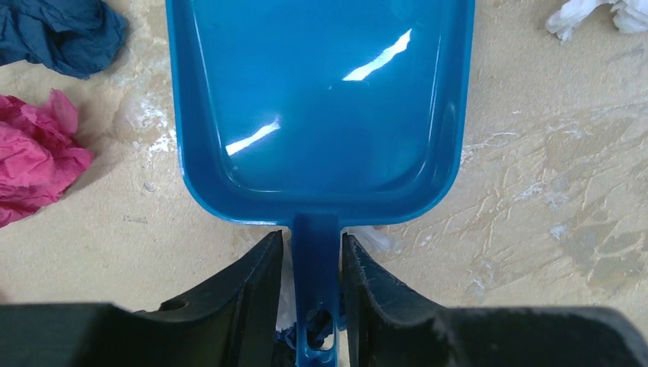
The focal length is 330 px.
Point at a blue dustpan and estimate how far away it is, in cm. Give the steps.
Position in the image: (320, 84)
Edges: (186, 183), (451, 183)
Size in the image = 451 − 186 = 265 px
Actual size ≈ 10.8 cm
Depth = focal length × actual size ÷ size in the image = 330 × 10.8 ÷ 265 = 13.4 cm
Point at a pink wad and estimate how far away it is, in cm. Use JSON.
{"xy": [43, 160], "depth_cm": 12.7}
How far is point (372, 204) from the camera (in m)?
0.15
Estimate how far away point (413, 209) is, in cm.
13.8
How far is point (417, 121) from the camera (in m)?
0.14
